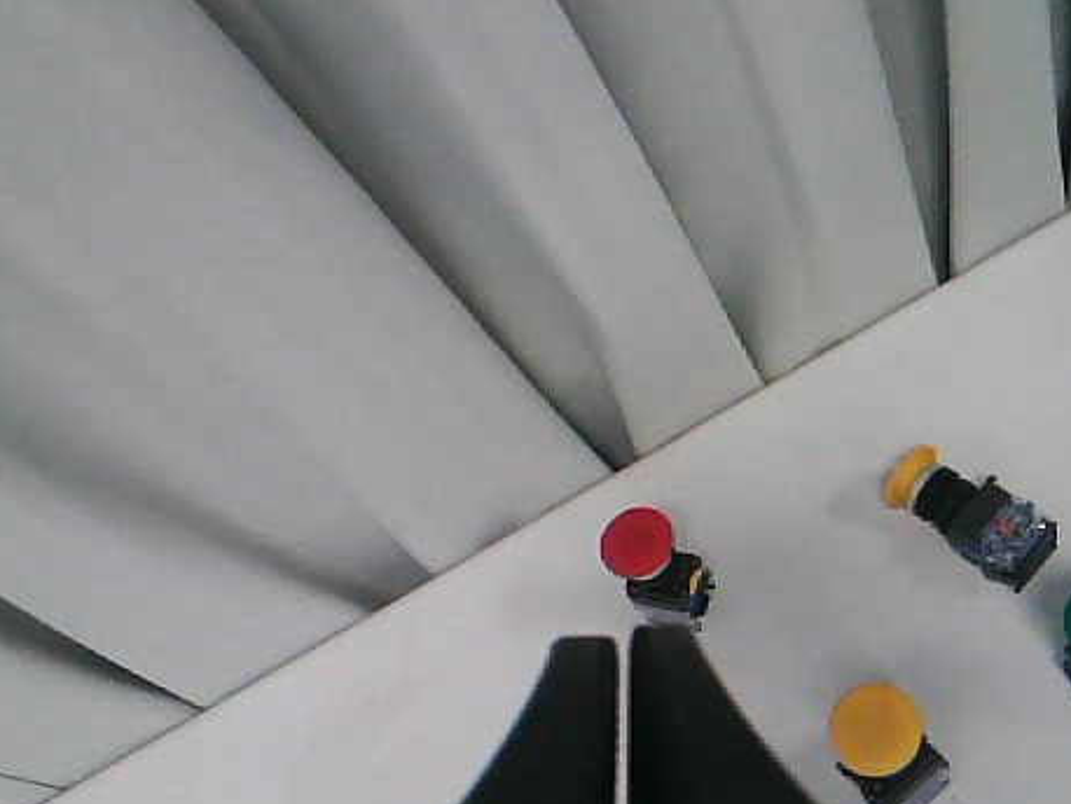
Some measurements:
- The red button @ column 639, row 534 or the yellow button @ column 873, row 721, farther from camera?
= red button
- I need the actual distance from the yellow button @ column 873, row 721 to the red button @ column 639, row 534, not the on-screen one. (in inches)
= 6
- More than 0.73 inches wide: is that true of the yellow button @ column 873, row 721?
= Yes.
